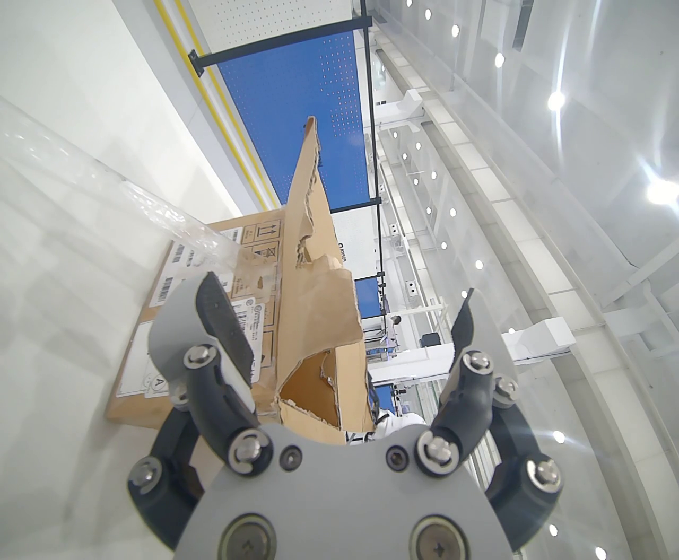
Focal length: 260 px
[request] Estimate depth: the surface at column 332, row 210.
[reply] 9 feet.
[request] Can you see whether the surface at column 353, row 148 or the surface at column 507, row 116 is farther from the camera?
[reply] The surface at column 507, row 116.
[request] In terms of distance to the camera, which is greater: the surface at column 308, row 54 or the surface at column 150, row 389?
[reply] The surface at column 308, row 54.
